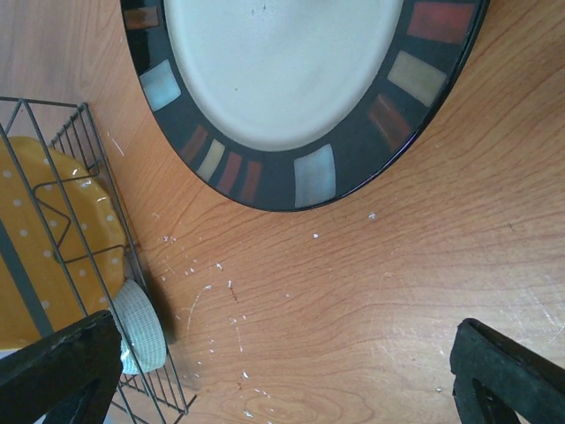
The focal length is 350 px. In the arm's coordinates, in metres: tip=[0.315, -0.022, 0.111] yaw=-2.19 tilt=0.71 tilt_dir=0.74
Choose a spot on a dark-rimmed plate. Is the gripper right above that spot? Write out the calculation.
Dark-rimmed plate: pixel (283, 62)
Spot straight below the gripper: (422, 220)
Gap right in the image ≈ -0.076 m
Gap up in the image ≈ 0.075 m
Image right, in the arm's axes = (cos(yaw), sin(yaw)) = (cos(-2.19), sin(-2.19)) = (-0.580, -0.814)
Image up, in the arm's axes = (-sin(yaw), cos(yaw)) = (0.814, -0.580)
Move = gap right × image right + gap up × image up = -0.076 × (-0.580, -0.814) + 0.075 × (0.814, -0.580) = (0.105, 0.018) m
New position = tip + move = (0.315, -0.022) + (0.105, 0.018) = (0.420, -0.004) m
Length of the move = √(0.105² + 0.018²) = 0.107 m
Lined up (within 0.02 m)? 0.107 ≥ 0.02, so no
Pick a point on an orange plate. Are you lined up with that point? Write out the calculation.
Orange plate: pixel (35, 257)
Spot straight below the gripper: (422, 220)
Gap right in the image ≈ -0.301 m
Gap up in the image ≈ -0.079 m
Image right, in the arm's axes = (cos(yaw), sin(yaw)) = (cos(-2.19), sin(-2.19)) = (-0.580, -0.814)
Image up, in the arm's axes = (-sin(yaw), cos(yaw)) = (0.814, -0.580)
Move = gap right × image right + gap up × image up = -0.301 × (-0.580, -0.814) + (-0.079) × (0.814, -0.580) = (0.110, 0.291) m
New position = tip + move = (0.315, -0.022) + (0.110, 0.291) = (0.425, 0.269) m
Length of the move = √(0.110² + 0.291²) = 0.311 m
Lined up (within 0.02 m)? 0.311 ≥ 0.02, so no
